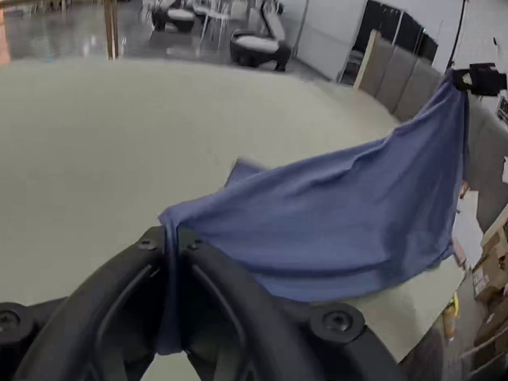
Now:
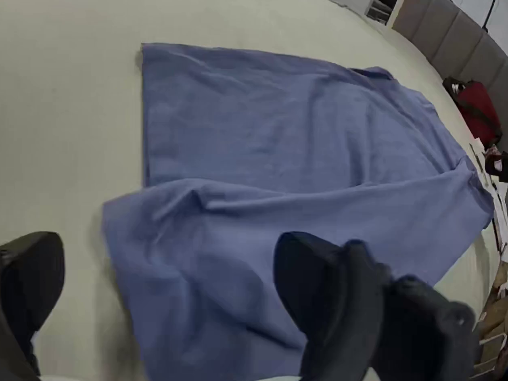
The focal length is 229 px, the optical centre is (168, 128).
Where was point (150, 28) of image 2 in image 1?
[147, 140]
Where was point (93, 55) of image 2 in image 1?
[113, 162]
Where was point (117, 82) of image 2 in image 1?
[130, 182]
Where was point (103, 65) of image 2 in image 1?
[120, 170]
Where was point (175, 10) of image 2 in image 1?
[164, 121]
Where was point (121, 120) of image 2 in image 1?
[133, 205]
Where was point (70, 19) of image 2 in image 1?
[93, 129]
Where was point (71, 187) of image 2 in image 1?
[111, 238]
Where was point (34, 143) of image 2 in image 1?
[88, 216]
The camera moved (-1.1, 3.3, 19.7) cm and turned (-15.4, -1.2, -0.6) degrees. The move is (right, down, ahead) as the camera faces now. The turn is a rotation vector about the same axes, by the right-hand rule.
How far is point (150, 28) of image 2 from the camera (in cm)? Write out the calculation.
Same point in image 1: (147, 140)
Lens distortion: too large to triangulate
Estimated depth ≈ 31.2 cm
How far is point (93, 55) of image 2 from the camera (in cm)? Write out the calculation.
Same point in image 1: (113, 162)
Lens distortion: too large to triangulate
Estimated depth ≈ 25.8 cm
